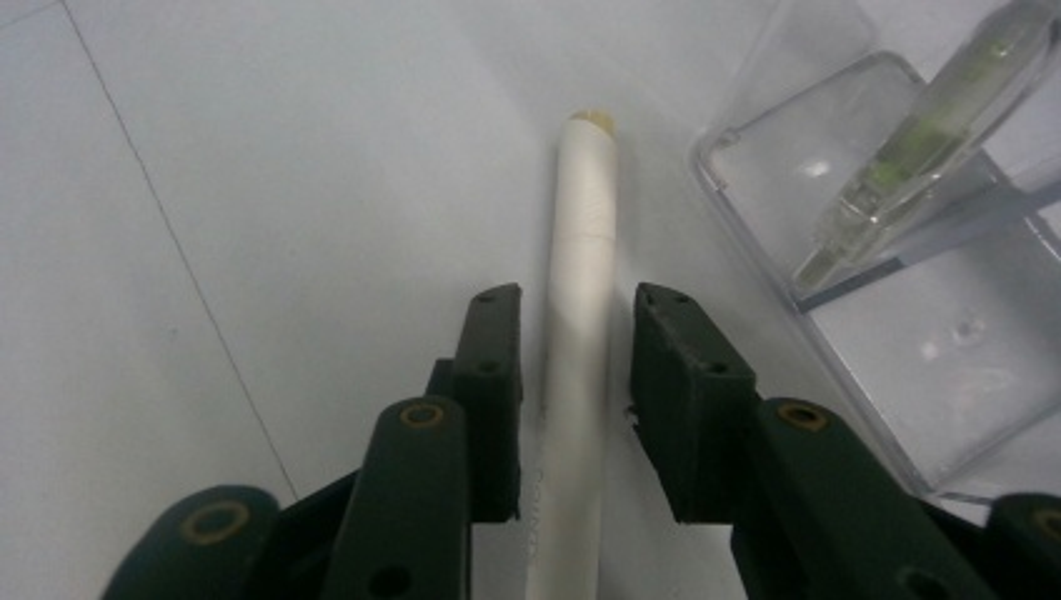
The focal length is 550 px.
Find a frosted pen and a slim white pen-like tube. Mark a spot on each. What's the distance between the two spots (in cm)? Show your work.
Frosted pen: at (992, 71), depth ~ 5.7 cm
Slim white pen-like tube: at (564, 518), depth ~ 9.6 cm
Difference in the image plane ~ 7.6 cm
Depth difference = 9.6 - 5.7 = 3.9 cm
Straight-line distance = sqrt(difference in the image plane**2 + depth difference**2) = sqrt(7.6**2 + 3.9**2) = 8.5 cm
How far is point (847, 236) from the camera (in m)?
0.092
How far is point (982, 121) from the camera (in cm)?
6.1
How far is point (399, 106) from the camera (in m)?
0.126
